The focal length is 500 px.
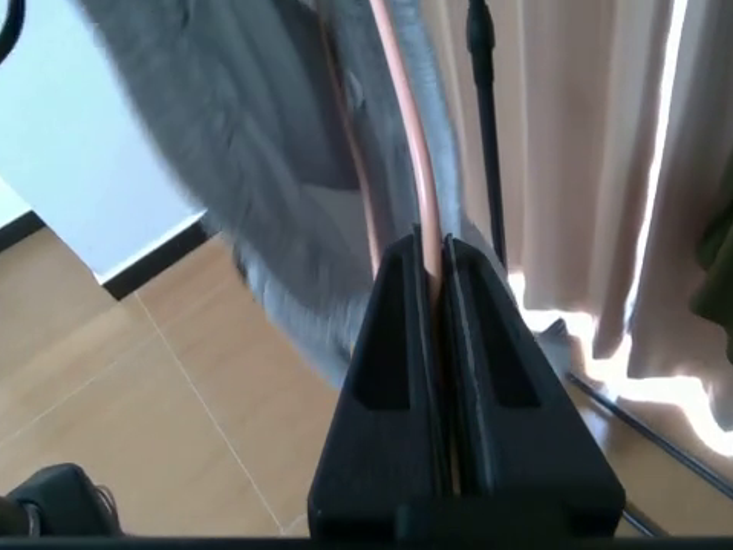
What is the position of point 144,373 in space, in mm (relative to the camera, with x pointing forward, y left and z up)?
(1503, 651, -290)

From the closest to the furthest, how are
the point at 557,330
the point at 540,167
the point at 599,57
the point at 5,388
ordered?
the point at 599,57, the point at 540,167, the point at 557,330, the point at 5,388

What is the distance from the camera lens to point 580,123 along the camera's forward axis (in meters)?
0.697

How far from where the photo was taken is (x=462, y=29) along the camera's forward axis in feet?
2.502

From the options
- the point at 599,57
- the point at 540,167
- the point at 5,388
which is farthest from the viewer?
the point at 5,388

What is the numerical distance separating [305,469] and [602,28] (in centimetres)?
104.2

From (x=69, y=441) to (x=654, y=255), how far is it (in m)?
1.529

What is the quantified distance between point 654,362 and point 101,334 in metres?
1.602

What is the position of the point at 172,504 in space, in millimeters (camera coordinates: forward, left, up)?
(1210, 462, -549)

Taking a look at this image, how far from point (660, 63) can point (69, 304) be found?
6.240ft

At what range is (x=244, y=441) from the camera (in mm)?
1258

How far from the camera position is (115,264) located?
1.725 m

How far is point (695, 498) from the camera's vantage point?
863 mm

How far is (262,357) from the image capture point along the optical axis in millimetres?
1410

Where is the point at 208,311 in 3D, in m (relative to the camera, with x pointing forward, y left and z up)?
(1.590, 0.489, -0.116)

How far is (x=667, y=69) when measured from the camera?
56.6cm

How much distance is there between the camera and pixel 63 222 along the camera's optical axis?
1556mm

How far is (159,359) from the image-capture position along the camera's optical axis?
1521 mm

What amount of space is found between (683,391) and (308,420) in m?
0.842

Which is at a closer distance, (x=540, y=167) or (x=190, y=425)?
(x=540, y=167)

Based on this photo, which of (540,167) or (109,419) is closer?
(540,167)

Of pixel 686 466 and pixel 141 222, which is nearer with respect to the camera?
pixel 686 466

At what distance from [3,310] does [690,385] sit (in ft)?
7.223
